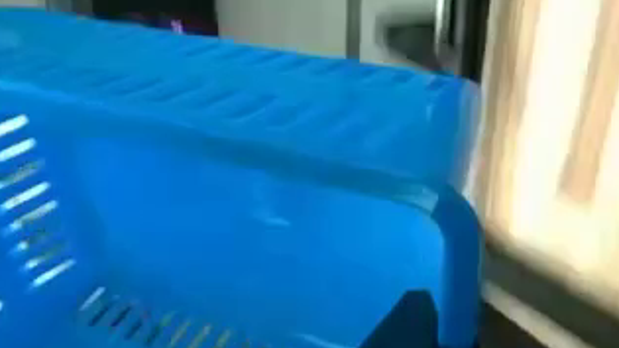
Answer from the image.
more remote of the spot at (362, 311) and the loose blue basket near (134, 248): the loose blue basket near (134, 248)
the spot at (303, 319) distance from the loose blue basket near (134, 248): 6 cm
3D dist the spot at (142, 242) to the spot at (557, 329): 27 cm
range to the spot at (303, 319): 18 cm
point-to-point distance the spot at (154, 16)–the spot at (382, 335): 271 cm
the spot at (142, 242) camera range: 20 cm
